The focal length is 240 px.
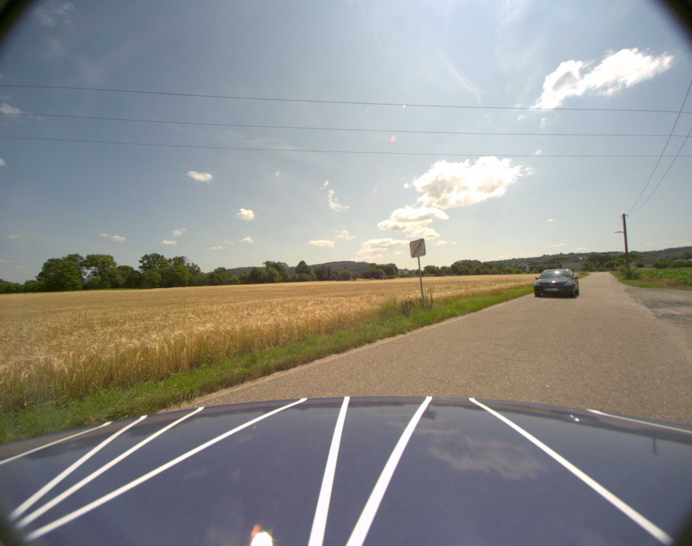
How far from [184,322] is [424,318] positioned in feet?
22.6

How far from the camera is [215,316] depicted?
775cm

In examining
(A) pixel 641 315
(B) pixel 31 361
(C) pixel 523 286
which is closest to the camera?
(B) pixel 31 361

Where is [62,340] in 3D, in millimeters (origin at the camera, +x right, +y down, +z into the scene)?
(-6100, 1389, 5196)

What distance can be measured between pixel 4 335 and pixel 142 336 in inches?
172

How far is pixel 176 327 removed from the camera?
602cm

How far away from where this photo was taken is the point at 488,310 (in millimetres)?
10441

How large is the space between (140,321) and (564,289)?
19869 mm

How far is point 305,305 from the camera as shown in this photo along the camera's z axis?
32.3 feet

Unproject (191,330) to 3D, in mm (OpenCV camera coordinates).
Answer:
(-3807, 1351, 5945)

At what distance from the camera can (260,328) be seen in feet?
20.4

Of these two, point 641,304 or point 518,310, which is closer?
point 518,310

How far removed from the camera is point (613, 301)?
12.5 meters

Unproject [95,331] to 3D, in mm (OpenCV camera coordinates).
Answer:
(-6012, 1333, 5792)

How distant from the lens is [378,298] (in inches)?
506

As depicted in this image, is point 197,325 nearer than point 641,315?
Yes

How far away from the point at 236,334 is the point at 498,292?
54.3 feet

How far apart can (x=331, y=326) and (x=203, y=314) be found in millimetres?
4624

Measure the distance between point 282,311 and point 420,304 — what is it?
4927 mm

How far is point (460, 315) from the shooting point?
8719 mm

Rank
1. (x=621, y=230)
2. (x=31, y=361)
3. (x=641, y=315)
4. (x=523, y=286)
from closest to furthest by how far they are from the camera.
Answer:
(x=31, y=361) < (x=641, y=315) < (x=523, y=286) < (x=621, y=230)

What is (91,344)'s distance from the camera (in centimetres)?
487
